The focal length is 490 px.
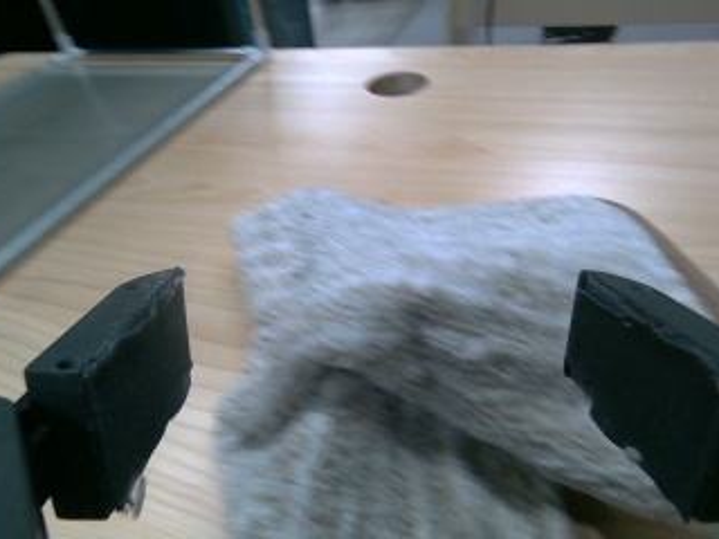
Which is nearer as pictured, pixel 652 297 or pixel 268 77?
pixel 652 297

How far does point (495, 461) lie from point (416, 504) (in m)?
0.029

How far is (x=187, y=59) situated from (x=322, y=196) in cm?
37.0

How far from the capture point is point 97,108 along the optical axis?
1.429ft

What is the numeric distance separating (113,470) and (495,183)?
248 mm

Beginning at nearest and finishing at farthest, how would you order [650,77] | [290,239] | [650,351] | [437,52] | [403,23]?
[650,351] → [290,239] → [650,77] → [437,52] → [403,23]

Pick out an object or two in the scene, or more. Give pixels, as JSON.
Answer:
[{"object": "cloth", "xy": [448, 293]}]

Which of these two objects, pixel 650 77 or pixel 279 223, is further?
pixel 650 77

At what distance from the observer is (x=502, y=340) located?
0.158 meters

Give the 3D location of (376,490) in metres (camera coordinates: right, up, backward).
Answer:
(0.005, -0.068, -0.150)

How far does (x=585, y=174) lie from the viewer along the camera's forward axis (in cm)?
27.2

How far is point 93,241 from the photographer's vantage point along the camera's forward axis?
277mm

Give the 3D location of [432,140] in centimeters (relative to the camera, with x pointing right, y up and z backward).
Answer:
(4.7, 8.4, -32.0)

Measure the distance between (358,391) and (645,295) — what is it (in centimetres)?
10.5

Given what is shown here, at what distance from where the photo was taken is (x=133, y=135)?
38.2cm

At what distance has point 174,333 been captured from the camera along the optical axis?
85 mm

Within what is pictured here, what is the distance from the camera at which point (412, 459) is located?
0.516 feet

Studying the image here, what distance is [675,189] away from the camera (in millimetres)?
253
